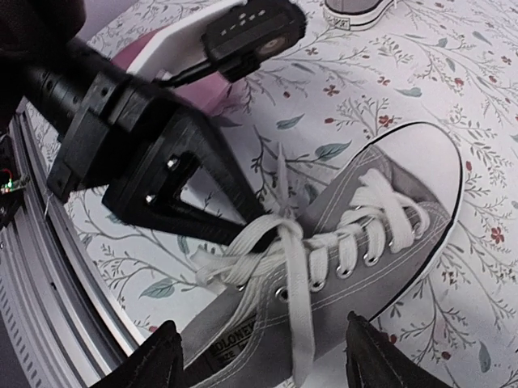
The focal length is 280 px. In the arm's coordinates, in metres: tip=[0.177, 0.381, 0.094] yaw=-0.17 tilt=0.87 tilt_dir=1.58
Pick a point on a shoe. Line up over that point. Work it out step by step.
Shoe: pixel (351, 15)
Going straight down, the gripper lands at: (278, 326)
Gap right in the image ≈ 0.093 m
Gap up in the image ≈ 0.289 m
Image right, in the arm's axes = (cos(yaw), sin(yaw)) = (cos(-0.17), sin(-0.17)) = (0.986, -0.169)
Image up, in the arm's axes = (-sin(yaw), cos(yaw)) = (0.169, 0.986)
Move = gap right × image right + gap up × image up = 0.093 × (0.986, -0.169) + 0.289 × (0.169, 0.986) = (0.141, 0.269) m
Target = tip + move = (0.177, 0.381) + (0.141, 0.269) = (0.318, 0.650) m
Length of the move = √(0.141² + 0.269²) = 0.304 m
Lined up already (within 0.02 m)? 0.304 ≥ 0.02, so no
